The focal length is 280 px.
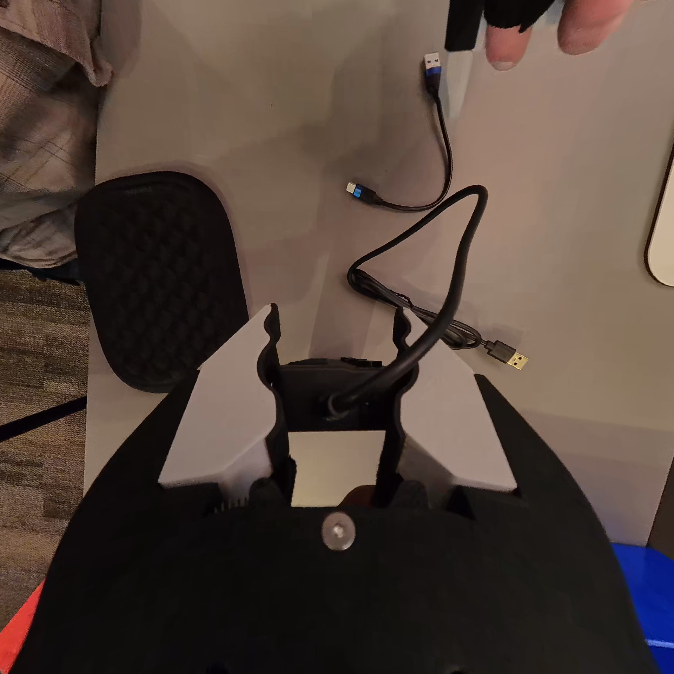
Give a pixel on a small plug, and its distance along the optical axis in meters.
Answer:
[359,191], 0.241 meters

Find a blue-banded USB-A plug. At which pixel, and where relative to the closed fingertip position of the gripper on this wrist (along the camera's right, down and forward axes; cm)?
(432, 65), offset (7.8, -20.7, 7.9)

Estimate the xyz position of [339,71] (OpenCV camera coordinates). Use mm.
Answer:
(3, -223, 237)

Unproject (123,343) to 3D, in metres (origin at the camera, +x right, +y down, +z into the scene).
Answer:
(-0.184, 0.005, 0.243)

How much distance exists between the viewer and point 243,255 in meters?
0.255

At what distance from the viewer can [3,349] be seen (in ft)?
3.285

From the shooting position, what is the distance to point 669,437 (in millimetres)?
275

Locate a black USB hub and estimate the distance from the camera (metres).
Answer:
(313, 392), 0.089 metres

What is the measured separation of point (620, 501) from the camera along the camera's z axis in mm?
282

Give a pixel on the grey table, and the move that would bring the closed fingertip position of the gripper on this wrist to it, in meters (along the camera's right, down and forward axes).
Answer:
(255,127), offset (-0.070, -0.164, 0.090)

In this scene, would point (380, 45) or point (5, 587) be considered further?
point (5, 587)

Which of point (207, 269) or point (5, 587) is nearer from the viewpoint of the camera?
point (207, 269)

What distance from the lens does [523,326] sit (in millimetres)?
263

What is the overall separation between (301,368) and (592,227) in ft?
1.016

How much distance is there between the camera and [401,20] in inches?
9.18

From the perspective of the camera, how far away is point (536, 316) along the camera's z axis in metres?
0.262

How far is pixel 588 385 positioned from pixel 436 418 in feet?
0.948

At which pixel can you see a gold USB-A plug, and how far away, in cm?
(512,359), 25.4 cm

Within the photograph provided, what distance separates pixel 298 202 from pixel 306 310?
9.5 centimetres

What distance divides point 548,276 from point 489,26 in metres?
0.194

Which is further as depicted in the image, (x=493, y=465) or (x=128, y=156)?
(x=128, y=156)

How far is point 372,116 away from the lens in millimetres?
242
